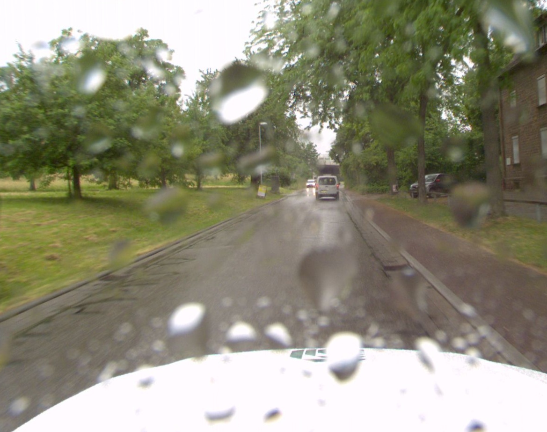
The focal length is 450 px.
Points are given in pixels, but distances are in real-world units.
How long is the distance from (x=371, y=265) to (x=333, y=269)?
79cm

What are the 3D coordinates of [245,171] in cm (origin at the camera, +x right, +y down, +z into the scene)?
(-286, -481, 4944)

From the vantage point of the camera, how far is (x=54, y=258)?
9.47 m

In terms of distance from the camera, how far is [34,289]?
746 centimetres

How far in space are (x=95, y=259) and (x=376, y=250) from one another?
19.0 ft

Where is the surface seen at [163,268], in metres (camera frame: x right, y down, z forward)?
(-1.99, 0.94, 8.75)

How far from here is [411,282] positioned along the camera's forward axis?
6548mm

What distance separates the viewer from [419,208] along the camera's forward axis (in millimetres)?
17269

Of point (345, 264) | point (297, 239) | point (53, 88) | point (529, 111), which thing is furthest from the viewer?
point (529, 111)

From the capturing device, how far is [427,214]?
1484 cm

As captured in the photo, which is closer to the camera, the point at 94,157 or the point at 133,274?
the point at 133,274

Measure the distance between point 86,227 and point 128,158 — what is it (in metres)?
4.19

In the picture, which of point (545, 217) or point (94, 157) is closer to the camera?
point (545, 217)

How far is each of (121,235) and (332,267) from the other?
22.8 feet

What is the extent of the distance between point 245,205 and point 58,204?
13643 millimetres

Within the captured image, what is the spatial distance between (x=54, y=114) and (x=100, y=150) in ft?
5.48

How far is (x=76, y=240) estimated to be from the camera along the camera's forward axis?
10786mm

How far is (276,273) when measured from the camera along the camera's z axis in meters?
7.40

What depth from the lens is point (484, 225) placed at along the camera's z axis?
10257 millimetres

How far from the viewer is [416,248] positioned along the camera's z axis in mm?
8886

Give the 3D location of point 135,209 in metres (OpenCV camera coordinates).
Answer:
(-4.75, -0.26, 16.56)

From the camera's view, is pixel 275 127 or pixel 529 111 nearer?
pixel 529 111

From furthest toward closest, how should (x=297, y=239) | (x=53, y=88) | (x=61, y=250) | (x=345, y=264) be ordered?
(x=53, y=88) → (x=297, y=239) → (x=61, y=250) → (x=345, y=264)
